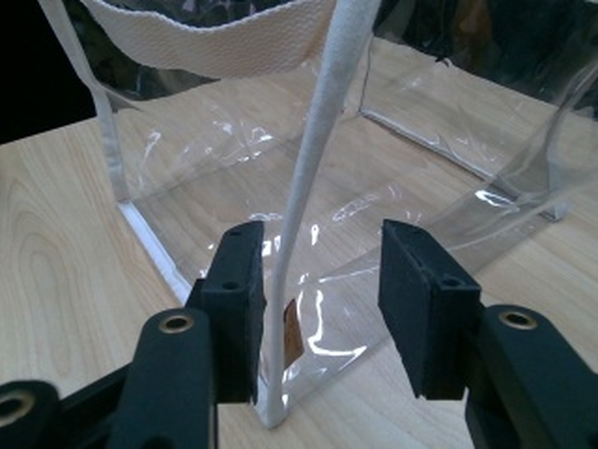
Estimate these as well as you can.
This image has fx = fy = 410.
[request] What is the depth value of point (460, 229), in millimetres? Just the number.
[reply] 283
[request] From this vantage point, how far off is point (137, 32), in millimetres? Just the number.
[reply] 151
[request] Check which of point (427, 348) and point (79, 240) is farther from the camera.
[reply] point (79, 240)
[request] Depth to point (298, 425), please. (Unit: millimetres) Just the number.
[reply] 188
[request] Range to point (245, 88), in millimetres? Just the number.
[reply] 440
